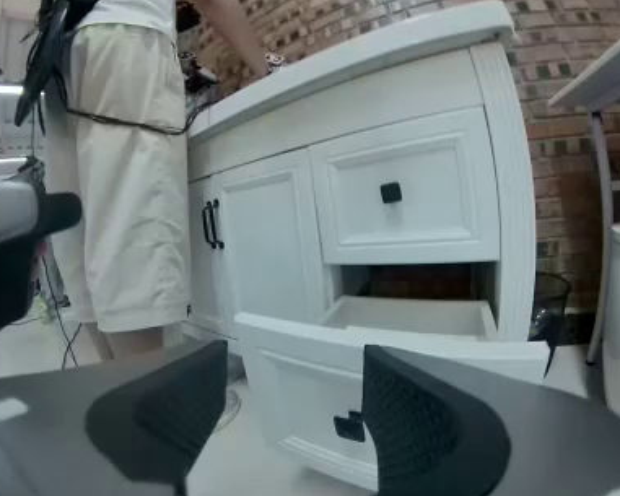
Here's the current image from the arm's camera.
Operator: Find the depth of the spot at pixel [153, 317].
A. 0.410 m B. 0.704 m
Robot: A.
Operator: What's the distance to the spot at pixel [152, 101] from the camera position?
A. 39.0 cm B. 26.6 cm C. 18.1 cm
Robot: A.
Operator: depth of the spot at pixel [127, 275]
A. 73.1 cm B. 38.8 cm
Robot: B.
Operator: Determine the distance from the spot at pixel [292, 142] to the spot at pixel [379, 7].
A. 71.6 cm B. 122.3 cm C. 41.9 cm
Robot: A.
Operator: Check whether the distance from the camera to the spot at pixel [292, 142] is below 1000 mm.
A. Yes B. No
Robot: A.
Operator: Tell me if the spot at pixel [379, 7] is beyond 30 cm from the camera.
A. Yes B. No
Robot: A.
